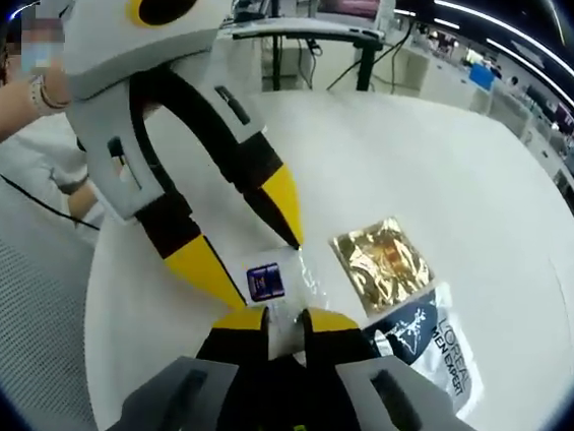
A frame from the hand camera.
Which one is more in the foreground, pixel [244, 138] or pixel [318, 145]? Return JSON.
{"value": "pixel [244, 138]"}
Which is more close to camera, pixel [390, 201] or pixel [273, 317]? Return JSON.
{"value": "pixel [273, 317]"}
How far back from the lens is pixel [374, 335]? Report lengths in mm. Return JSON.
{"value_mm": 110}
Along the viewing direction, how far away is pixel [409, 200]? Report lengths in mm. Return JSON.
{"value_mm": 184}
